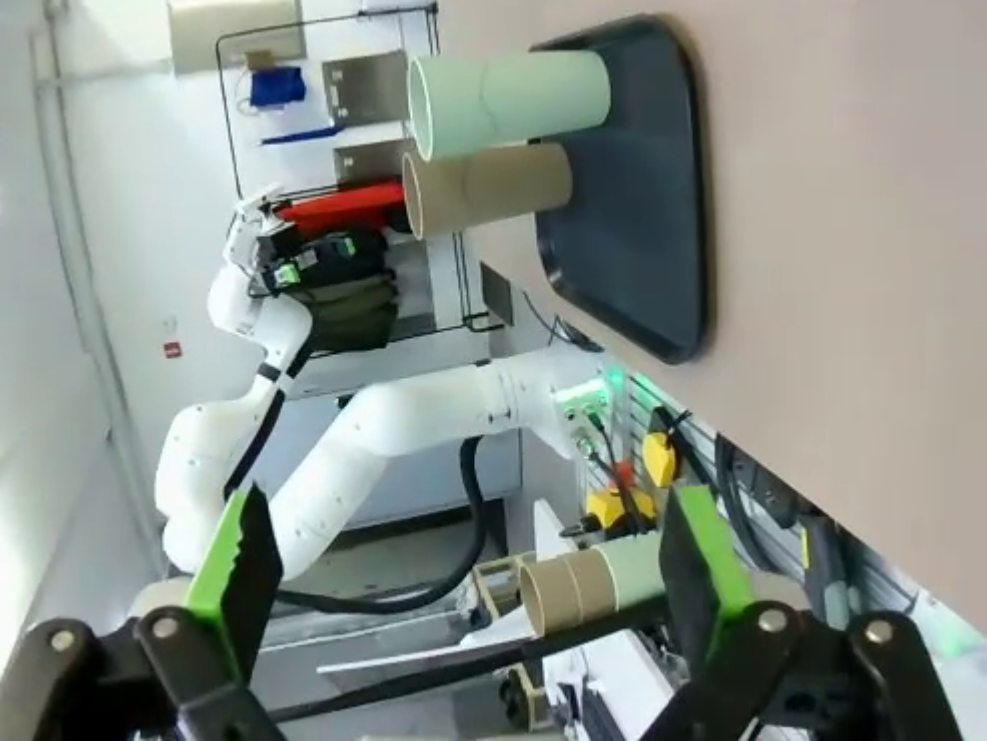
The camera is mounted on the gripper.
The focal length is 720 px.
(1) What is the maximum extent of the mint cup at [469, 103] in millimetres? Reply in plain English.
Solution: My estimate is 169 millimeters.
(2) the mint cup at [469, 103] broader than 40 millimeters
(yes/no)
Solution: yes
(3) Which of the tan cup at [505, 183] and the mint cup at [469, 103] is at the front, depth-wise? Reply in plain English.
Solution: The mint cup, I think.
(4) Estimate how far the mint cup at [469, 103] lies from the tan cup at [505, 183] in the physical scene. Use millimetres. Reply in plain English.
Solution: Estimated: 147 millimeters.
